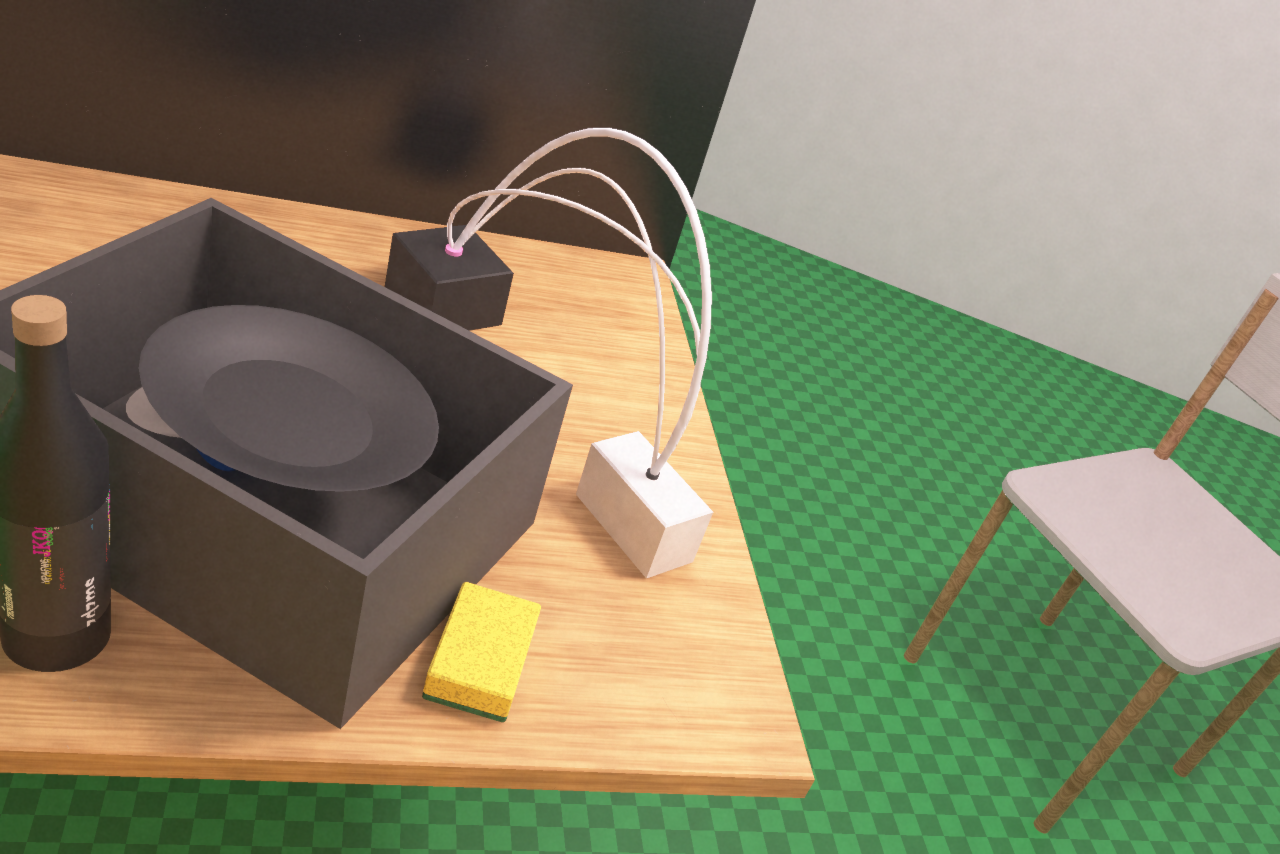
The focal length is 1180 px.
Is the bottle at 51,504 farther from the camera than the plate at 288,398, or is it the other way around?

The plate is farther.

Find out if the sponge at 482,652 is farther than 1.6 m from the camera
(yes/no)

no

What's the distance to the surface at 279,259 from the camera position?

It's 1.098 m away.

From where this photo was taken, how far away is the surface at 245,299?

Estimated at 1.143 m.

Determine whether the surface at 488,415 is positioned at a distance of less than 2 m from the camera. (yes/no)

yes

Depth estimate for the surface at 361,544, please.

The depth is 1.049 m.

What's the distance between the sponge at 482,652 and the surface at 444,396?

Close to 0.258 m.

